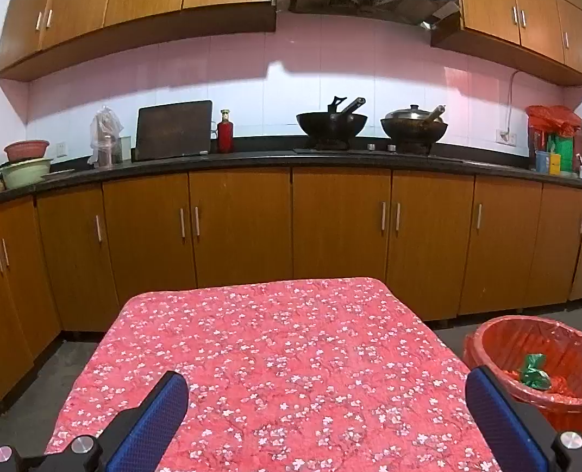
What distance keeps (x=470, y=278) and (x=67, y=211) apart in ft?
5.825

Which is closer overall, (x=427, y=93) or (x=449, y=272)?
(x=449, y=272)

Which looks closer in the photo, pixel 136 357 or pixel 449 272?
pixel 136 357

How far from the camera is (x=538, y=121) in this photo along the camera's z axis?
158.5 cm

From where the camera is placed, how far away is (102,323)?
1.295 metres

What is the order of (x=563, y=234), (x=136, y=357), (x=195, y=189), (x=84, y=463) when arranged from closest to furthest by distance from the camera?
1. (x=84, y=463)
2. (x=136, y=357)
3. (x=195, y=189)
4. (x=563, y=234)

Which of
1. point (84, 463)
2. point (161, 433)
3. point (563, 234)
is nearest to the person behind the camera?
point (84, 463)

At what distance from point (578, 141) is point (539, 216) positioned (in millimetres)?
833

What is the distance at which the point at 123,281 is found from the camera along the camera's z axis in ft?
4.125

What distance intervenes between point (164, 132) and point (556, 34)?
7.548 ft

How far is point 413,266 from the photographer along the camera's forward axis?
4.274ft

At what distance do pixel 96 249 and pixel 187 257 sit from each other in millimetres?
412

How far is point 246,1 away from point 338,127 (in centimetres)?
72.5

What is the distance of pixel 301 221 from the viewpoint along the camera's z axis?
48.83 inches

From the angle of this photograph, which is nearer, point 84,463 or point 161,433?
point 84,463

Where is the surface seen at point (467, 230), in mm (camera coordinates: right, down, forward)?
(737, -39, 1274)

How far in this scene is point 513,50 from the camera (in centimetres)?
134.5

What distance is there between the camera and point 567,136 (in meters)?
1.479

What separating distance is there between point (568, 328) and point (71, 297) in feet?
5.661

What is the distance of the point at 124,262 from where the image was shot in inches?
48.79

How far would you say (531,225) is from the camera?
127.9 centimetres

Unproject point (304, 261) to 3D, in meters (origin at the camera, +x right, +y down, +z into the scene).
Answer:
(0.052, 0.096, 1.274)

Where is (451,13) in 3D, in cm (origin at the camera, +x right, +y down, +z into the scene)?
(77.8, -120.2, 131.3)
